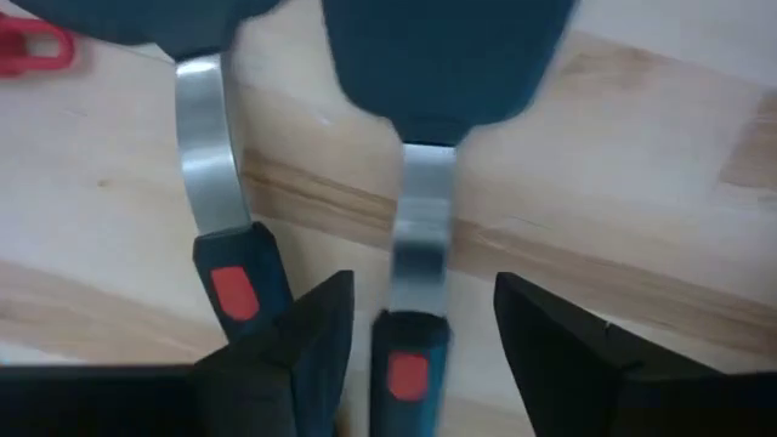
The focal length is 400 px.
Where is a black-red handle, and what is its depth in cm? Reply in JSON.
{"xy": [238, 262], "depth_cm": 12.3}
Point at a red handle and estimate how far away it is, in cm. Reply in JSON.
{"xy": [61, 60], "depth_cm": 13.2}
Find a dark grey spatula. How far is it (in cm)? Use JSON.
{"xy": [441, 60], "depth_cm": 12.2}
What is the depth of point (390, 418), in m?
0.137
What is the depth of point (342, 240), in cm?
14.8
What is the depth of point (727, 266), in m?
0.142
